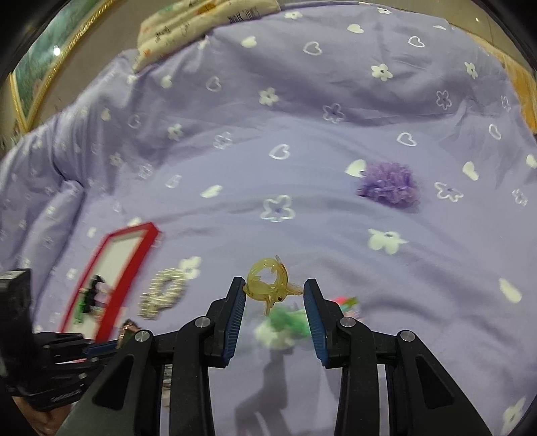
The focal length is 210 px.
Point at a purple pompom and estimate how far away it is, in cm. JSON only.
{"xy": [388, 180], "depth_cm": 21.5}
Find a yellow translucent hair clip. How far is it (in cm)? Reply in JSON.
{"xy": [269, 292], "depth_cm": 12.4}
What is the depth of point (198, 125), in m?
0.430
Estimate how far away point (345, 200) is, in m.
0.241
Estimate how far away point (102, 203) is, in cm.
51.7
